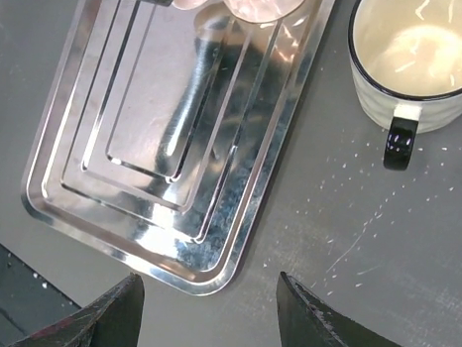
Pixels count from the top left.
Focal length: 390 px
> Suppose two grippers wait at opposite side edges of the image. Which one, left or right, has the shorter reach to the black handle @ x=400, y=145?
Right
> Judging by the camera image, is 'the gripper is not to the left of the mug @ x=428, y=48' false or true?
False
